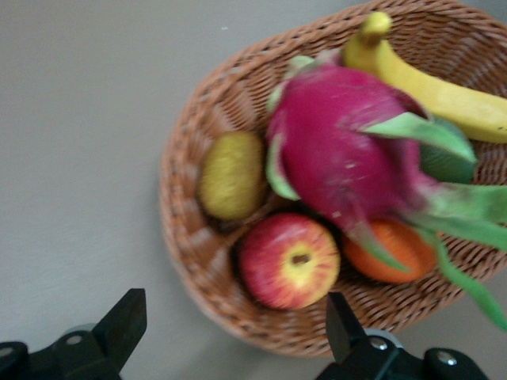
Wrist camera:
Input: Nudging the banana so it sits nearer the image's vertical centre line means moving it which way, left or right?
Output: left
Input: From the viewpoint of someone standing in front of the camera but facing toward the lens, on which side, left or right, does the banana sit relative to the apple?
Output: left
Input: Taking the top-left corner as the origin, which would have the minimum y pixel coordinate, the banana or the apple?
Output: the banana
